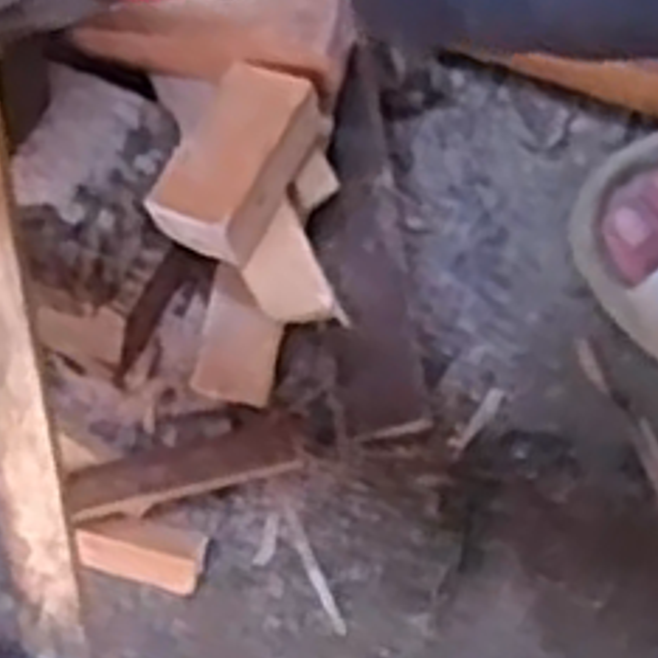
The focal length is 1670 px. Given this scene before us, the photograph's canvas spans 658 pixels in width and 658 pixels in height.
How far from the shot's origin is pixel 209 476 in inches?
30.89

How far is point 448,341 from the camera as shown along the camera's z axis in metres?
0.820

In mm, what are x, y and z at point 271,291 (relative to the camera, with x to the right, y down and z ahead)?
(-25, -17, 740)

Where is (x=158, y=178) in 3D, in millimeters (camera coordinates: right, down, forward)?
(-75, -67, 743)

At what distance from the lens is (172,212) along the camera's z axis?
72.8 centimetres

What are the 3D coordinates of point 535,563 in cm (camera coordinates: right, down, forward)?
(9.9, 11.2, 79.4)

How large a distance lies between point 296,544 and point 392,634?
0.062m

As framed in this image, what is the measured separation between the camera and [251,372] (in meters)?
0.802

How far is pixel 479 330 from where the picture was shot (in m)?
0.823

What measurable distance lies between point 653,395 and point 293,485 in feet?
0.588

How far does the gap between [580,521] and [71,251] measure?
0.272 meters

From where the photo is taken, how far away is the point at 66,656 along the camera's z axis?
0.613 meters

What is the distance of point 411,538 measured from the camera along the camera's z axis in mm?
800

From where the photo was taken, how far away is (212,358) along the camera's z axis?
0.799 metres

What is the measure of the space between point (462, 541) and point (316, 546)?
0.070 metres

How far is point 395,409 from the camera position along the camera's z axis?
79.5cm
